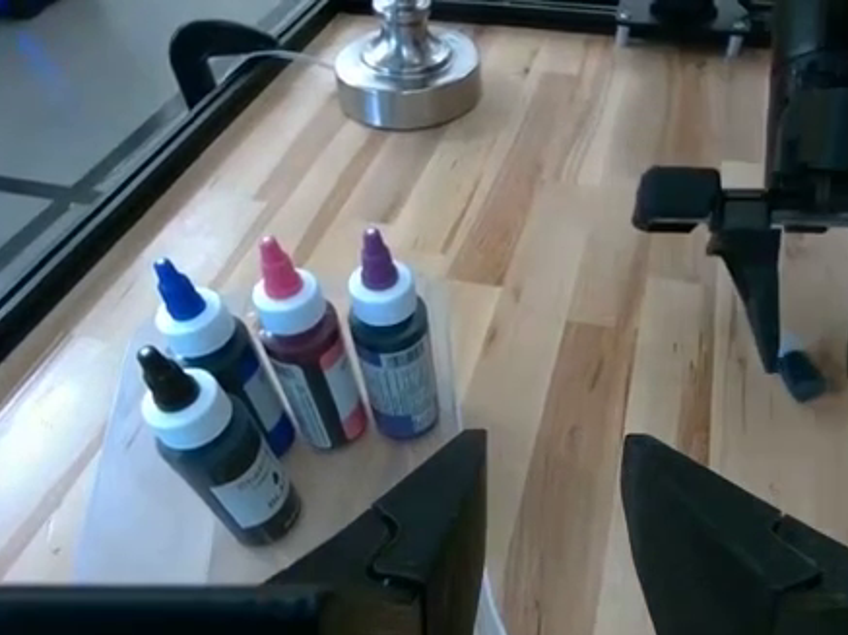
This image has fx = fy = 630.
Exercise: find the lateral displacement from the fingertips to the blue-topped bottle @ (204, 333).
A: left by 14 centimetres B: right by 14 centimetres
A: left by 14 centimetres
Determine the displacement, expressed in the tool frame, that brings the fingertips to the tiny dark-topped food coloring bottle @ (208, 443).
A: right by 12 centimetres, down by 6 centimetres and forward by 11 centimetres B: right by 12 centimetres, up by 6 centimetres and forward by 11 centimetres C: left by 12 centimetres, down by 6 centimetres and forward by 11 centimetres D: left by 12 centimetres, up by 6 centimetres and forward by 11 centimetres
C: left by 12 centimetres, down by 6 centimetres and forward by 11 centimetres
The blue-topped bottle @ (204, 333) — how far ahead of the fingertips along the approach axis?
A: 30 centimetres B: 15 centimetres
B: 15 centimetres
